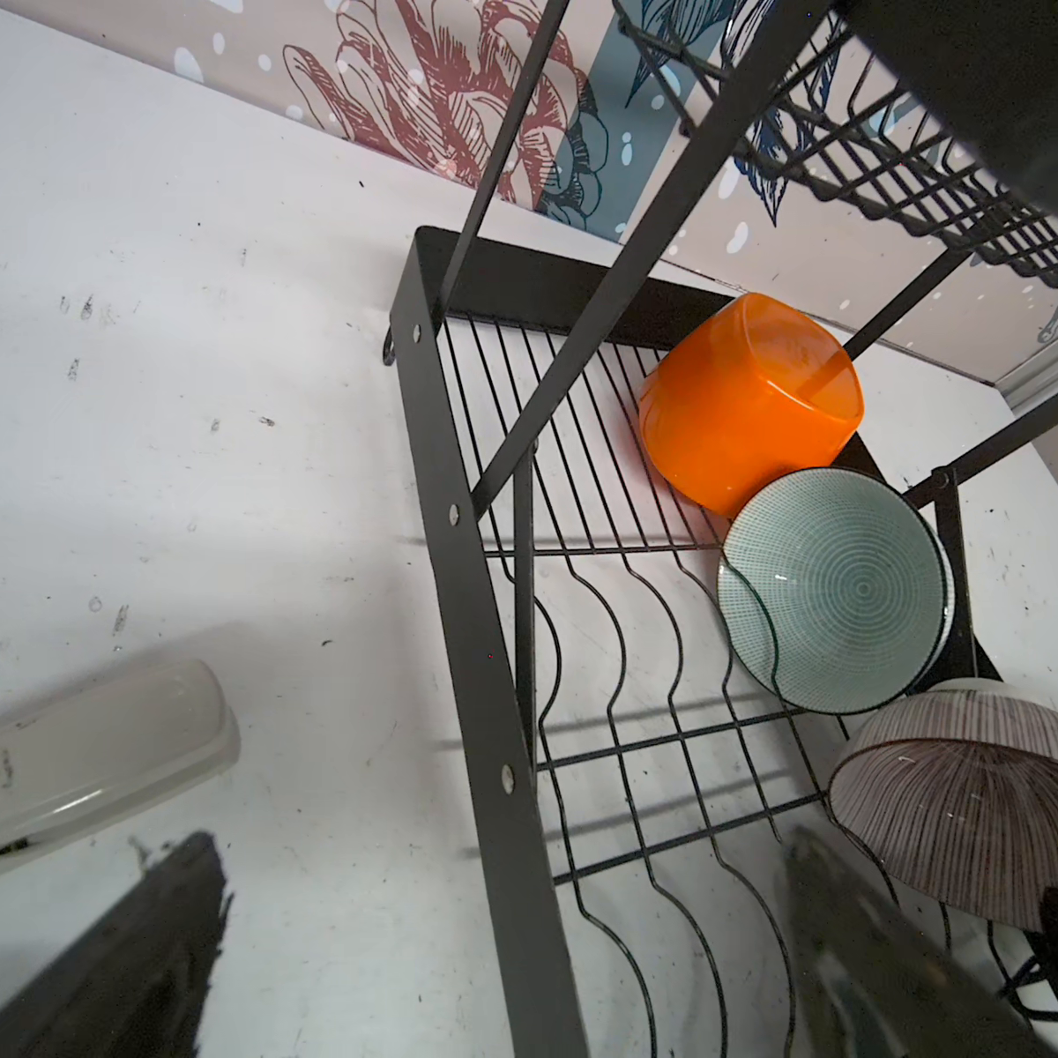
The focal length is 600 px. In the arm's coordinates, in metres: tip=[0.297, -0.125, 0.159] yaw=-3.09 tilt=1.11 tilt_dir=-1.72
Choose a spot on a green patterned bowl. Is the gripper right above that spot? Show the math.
Green patterned bowl: at (831, 570)
Spot straight below the gripper: (326, 915)
Gap right in the picture ~ 0.226 m
Gap up in the picture ~ 0.142 m
Picture right, in the arm's axes = (cos(yaw), sin(yaw)) = (cos(-3.09), sin(-3.09)) = (-0.999, -0.052)
Picture up, in the arm's axes = (-sin(yaw), cos(yaw)) = (0.052, -0.999)
Move = gap right * picture right + gap up * picture up = 0.226 * (-0.999, -0.052) + 0.142 * (0.052, -0.999) = (-0.218, -0.154) m
New position = tip + move = (0.297, -0.125) + (-0.218, -0.154) = (0.079, -0.279) m
Distance to move = sqrt((-0.218)**2 + (-0.154)**2) = 0.267 m
Lined up (within 0.02 m)? 0.267 >= 0.02, so no
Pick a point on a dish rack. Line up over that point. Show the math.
Dish rack: at (644, 769)
Spot straight below the gripper: (326, 915)
Gap right in the picture ~ 0.137 m
Gap up in the picture ~ 0.056 m
Picture right, in the arm's axes = (cos(yaw), sin(yaw)) = (cos(-3.09), sin(-3.09)) = (-0.999, -0.052)
Picture up, in the arm's axes = (-sin(yaw), cos(yaw)) = (0.052, -0.999)
Move = gap right * picture right + gap up * picture up = 0.137 * (-0.999, -0.052) + 0.056 * (0.052, -0.999) = (-0.134, -0.063) m
New position = tip + move = (0.297, -0.125) + (-0.134, -0.063) = (0.163, -0.188) m
Distance to move = sqrt((-0.134)**2 + (-0.063)**2) = 0.148 m
Lined up already (within 0.02 m)? 0.148 >= 0.02, so no
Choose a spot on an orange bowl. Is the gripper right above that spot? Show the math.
Orange bowl: at (749, 398)
Spot straight below the gripper: (326, 915)
Gap right in the picture ~ 0.169 m
Gap up in the picture ~ 0.213 m
Picture right, in the arm's axes = (cos(yaw), sin(yaw)) = (cos(-3.09), sin(-3.09)) = (-0.999, -0.052)
Picture up, in the arm's axes = (-sin(yaw), cos(yaw)) = (0.052, -0.999)
Move = gap right * picture right + gap up * picture up = 0.169 * (-0.999, -0.052) + 0.213 * (0.052, -0.999) = (-0.158, -0.222) m
New position = tip + move = (0.297, -0.125) + (-0.158, -0.222) = (0.139, -0.347) m
Distance to move = sqrt((-0.158)**2 + (-0.222)**2) = 0.272 m
Lined up (within 0.02 m)? 0.272 >= 0.02, so no
